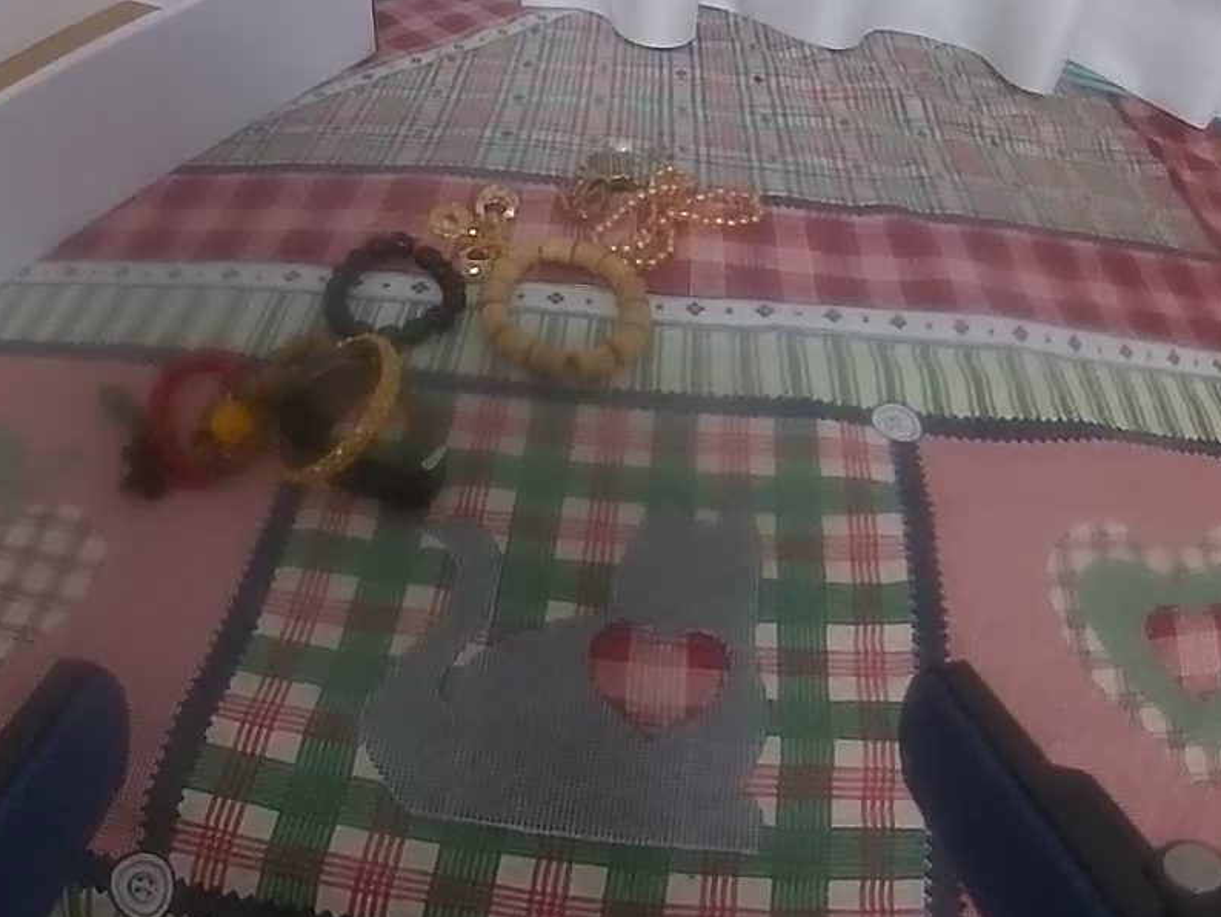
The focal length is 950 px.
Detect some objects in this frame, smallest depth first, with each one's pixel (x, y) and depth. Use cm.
1. gold bangle: [372, 417]; 34.9 cm
2. red bracelet: [191, 457]; 38.1 cm
3. gold bangle: [631, 336]; 41.9 cm
4. black beaded bracelet: [392, 248]; 47.4 cm

